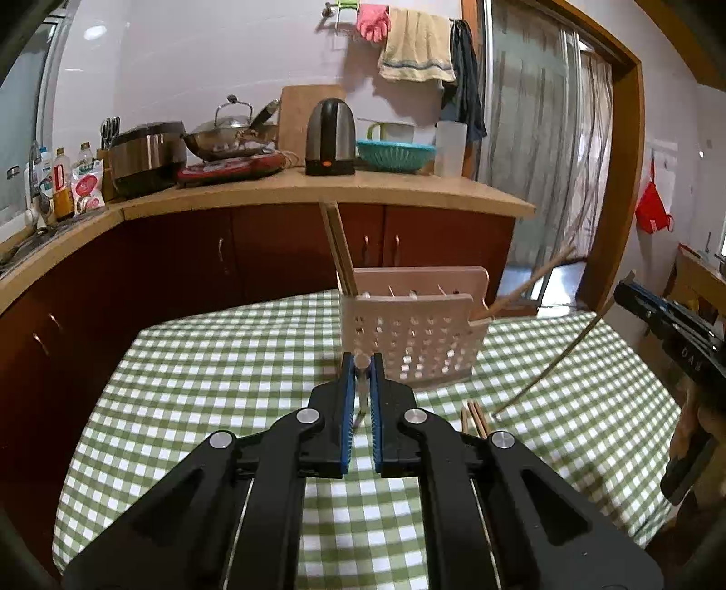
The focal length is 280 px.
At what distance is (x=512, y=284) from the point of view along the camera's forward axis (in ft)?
5.64

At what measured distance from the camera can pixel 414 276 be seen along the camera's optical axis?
12.83 inches

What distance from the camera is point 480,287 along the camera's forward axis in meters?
0.34

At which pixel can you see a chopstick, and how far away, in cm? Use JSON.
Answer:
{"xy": [361, 369], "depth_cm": 11.8}

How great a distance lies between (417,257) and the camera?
0.70 metres

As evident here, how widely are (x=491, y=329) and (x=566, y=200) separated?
4.793 feet

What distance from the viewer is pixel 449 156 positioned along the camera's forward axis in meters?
0.88

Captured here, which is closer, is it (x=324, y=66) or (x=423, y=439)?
(x=423, y=439)

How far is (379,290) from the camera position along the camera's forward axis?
0.33m

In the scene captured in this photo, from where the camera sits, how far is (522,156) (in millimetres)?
1323

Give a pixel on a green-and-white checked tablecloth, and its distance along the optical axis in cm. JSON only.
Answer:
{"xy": [218, 363], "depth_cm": 36.2}

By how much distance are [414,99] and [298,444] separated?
1.25 metres

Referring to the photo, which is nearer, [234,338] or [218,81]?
[234,338]

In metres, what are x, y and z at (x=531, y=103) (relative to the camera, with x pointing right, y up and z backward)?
(1.003, 1.127, -1.145)

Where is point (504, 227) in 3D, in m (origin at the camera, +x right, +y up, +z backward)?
(0.381, 0.176, -0.671)

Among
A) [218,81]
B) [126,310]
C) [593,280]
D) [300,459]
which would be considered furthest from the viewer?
[593,280]

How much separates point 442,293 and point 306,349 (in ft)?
0.69

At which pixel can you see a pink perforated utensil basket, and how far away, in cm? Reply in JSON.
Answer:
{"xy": [410, 338], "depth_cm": 29.5}

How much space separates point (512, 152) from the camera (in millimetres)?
1310

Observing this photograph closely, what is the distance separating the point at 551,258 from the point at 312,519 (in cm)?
188.8
